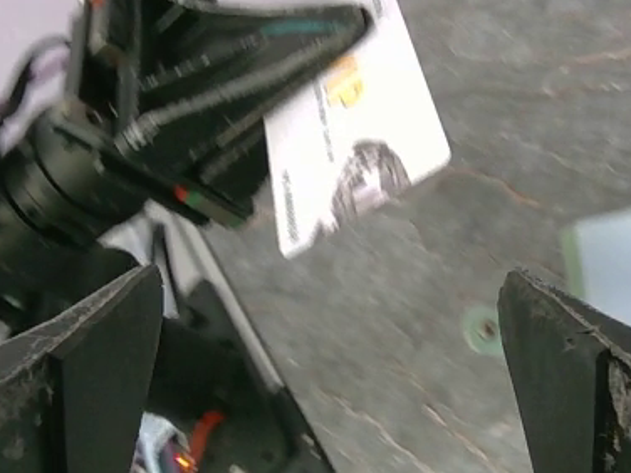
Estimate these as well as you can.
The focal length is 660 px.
Question: which is deeper the white credit card @ (359, 121) or point (490, 175)
A: point (490, 175)
B: the white credit card @ (359, 121)
Answer: A: point (490, 175)

Question: How far does point (141, 401) lie from the point of view of this shot?
A: 13.5 centimetres
B: 7.6 centimetres
Answer: A: 13.5 centimetres

Question: From the viewpoint of this shot, is point (282, 311) under 60 centimetres away?
A: No
B: Yes
Answer: B: Yes

Question: Distance between the white credit card @ (359, 121) and point (141, 401) please
A: 15.5 centimetres
B: 9.0 centimetres
C: 45.5 centimetres
D: 26.5 centimetres
Answer: B: 9.0 centimetres

Question: If you stretched a string from point (470, 203) straight to point (552, 423), how long would it be?
A: 60.2 centimetres
B: 131.6 centimetres
C: 27.6 centimetres
D: 12.6 centimetres
Answer: C: 27.6 centimetres

Question: Which one is closer up, point (552, 423) or point (599, 36)?
A: point (599, 36)
B: point (552, 423)
Answer: B: point (552, 423)

